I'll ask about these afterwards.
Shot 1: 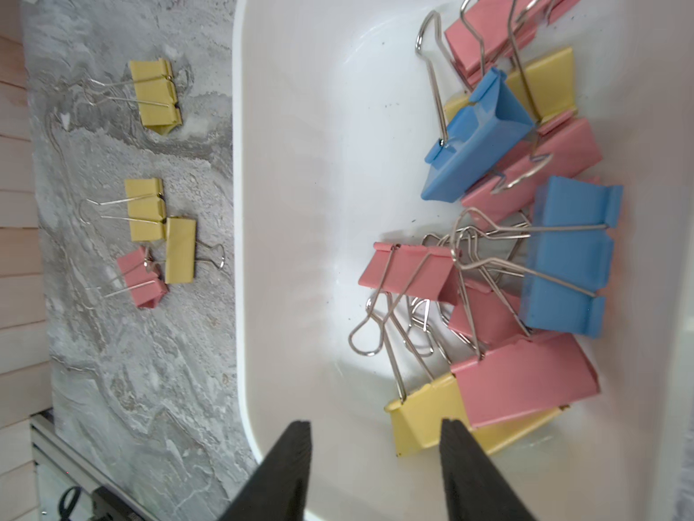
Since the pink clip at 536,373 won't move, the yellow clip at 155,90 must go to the right in the image to meet it.
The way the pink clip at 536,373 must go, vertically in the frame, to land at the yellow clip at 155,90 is up.
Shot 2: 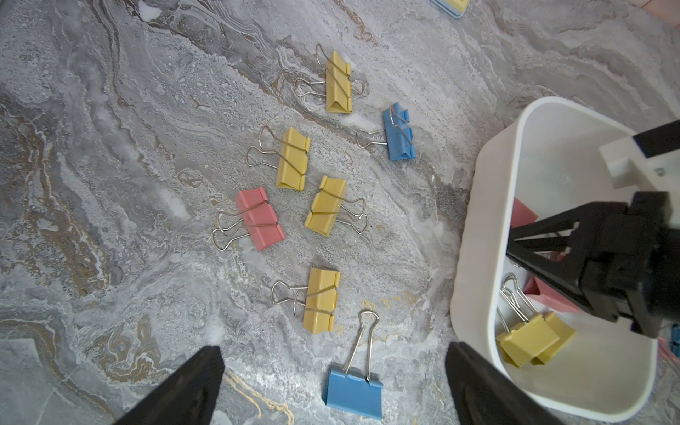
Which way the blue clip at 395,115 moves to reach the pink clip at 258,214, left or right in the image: left.
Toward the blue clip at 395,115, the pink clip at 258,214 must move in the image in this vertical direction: up.
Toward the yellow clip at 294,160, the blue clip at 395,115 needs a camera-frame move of 4 inches left, 2 inches down and 1 inch back.
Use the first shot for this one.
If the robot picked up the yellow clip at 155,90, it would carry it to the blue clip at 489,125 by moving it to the right in the frame.
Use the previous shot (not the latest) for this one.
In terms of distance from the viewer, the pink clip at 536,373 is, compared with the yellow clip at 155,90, closer.
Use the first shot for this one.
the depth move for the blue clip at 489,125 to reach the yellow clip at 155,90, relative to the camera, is farther
